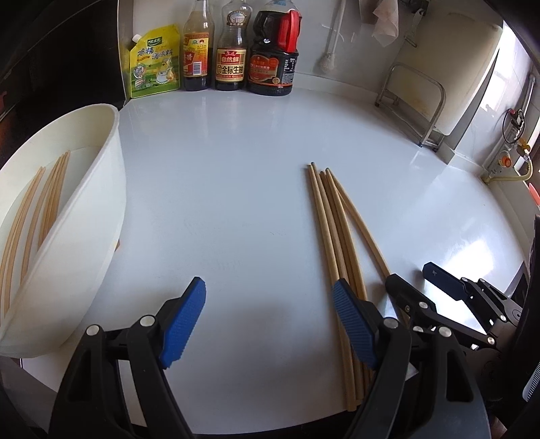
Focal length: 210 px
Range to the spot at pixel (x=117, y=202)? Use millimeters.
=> It's roughly 126 millimetres from the lens.
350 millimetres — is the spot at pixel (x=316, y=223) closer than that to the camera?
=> yep
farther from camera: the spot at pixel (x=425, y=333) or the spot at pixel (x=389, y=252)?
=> The spot at pixel (x=389, y=252).
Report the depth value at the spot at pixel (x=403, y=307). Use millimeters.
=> About 120 millimetres.
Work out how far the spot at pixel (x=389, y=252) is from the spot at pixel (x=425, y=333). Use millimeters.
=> Straight line: 113 millimetres.
